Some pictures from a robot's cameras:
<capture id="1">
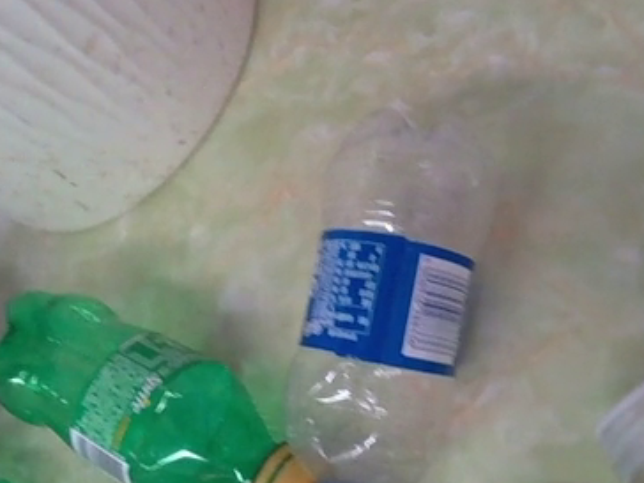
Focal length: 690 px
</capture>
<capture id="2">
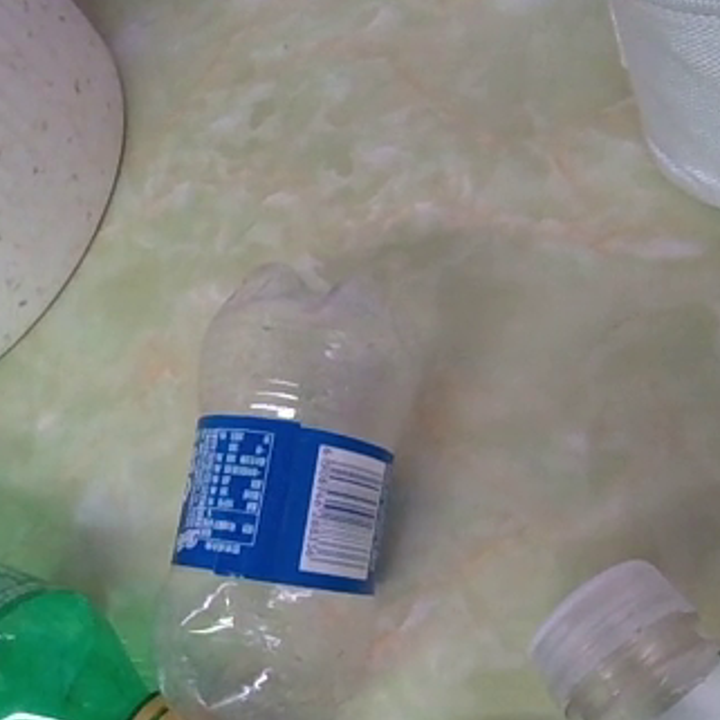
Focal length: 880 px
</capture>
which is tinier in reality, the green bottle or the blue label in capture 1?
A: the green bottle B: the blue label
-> B
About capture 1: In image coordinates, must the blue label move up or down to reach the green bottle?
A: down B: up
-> A
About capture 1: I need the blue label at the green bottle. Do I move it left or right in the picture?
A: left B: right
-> A
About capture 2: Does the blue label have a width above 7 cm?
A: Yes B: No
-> B
